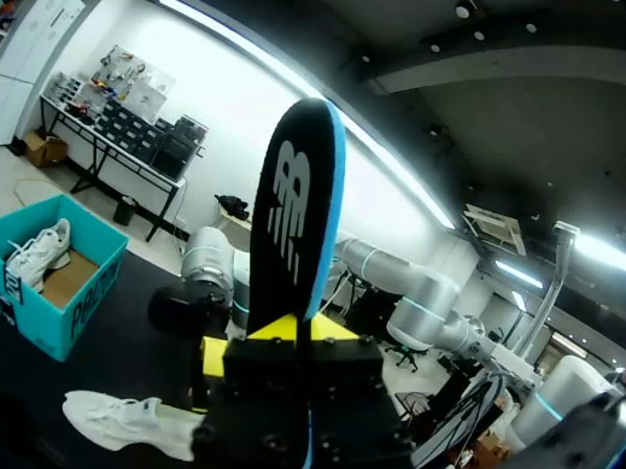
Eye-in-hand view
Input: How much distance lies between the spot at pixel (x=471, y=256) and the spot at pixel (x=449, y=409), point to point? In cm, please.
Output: 498 cm.
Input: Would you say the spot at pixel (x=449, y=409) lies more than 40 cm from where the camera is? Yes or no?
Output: Yes.
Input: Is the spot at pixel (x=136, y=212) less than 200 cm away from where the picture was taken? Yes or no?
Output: No.
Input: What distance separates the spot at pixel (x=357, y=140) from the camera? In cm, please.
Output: 361 cm.
